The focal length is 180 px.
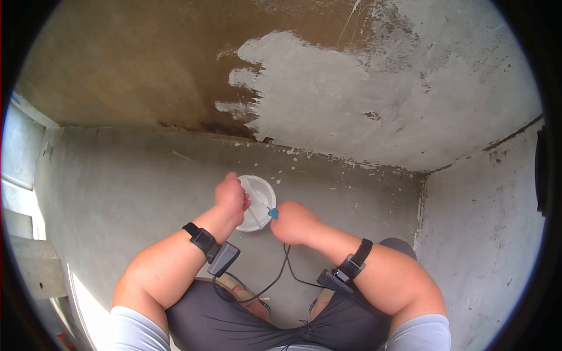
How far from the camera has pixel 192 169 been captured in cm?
68.9

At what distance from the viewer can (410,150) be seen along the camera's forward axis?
509 mm

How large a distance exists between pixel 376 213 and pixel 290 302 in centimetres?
51.5

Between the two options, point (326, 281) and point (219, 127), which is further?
point (219, 127)

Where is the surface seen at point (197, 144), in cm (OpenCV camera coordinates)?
(-34.0, -11.1, 70.9)

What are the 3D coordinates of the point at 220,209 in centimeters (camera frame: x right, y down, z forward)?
(-10.7, 7.4, 32.4)

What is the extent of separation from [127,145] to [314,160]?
956 millimetres

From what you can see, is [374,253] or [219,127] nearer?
[374,253]

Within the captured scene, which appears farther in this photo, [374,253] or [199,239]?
[199,239]

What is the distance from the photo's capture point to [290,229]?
1.013 feet

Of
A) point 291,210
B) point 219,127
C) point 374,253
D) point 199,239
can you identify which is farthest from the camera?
point 219,127

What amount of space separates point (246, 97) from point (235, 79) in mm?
71

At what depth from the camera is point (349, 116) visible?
41.7 centimetres

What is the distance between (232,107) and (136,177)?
2.031 feet

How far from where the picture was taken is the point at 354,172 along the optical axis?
697 mm

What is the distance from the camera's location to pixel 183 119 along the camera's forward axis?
572mm

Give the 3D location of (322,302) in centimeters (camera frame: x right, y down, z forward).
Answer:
(16.7, 48.1, 50.7)

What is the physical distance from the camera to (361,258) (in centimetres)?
23.9

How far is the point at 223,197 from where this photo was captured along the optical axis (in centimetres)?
34.1

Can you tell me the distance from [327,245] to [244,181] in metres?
0.311

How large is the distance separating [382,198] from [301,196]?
1.198 ft

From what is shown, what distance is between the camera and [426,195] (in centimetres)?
63.6

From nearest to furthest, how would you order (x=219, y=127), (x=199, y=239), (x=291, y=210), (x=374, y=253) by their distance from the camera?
(x=374, y=253), (x=199, y=239), (x=291, y=210), (x=219, y=127)
